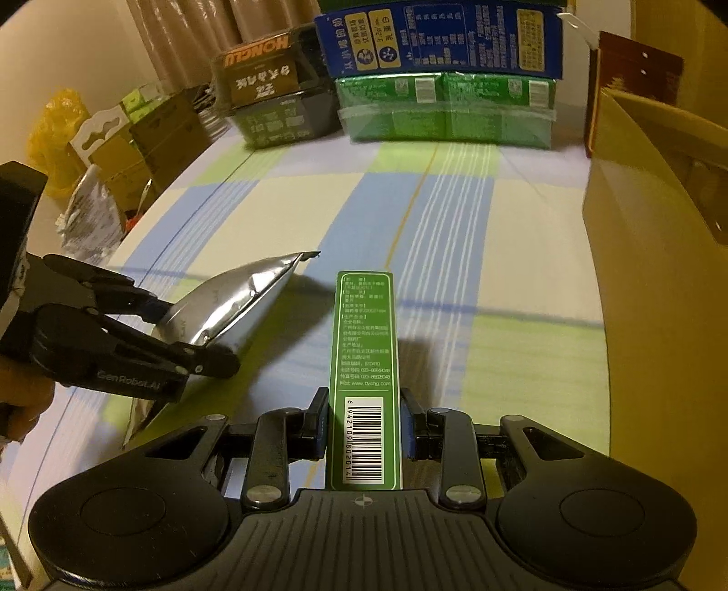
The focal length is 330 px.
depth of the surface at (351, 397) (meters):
0.11
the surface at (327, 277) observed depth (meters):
0.28
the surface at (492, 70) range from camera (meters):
0.28
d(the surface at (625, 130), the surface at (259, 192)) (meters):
0.39
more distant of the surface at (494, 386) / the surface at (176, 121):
surface at (176, 121)
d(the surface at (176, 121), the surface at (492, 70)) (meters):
1.17
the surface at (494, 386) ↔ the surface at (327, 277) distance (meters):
0.16
